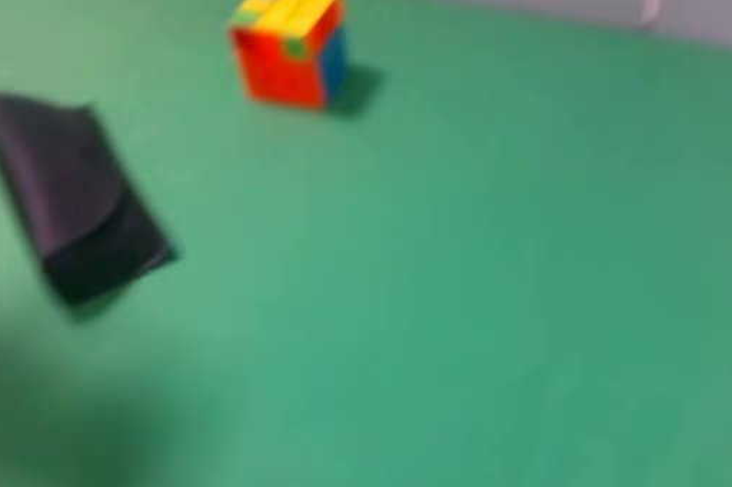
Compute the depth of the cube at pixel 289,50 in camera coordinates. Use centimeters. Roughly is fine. The cube at pixel 289,50 sits about 57 centimeters away.
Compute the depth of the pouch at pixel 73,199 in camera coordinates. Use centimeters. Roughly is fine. The pouch at pixel 73,199 sits about 50 centimeters away.
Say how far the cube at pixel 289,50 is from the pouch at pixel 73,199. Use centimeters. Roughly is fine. They're about 17 centimeters apart.
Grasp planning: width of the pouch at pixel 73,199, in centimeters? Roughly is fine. roughly 7 centimeters
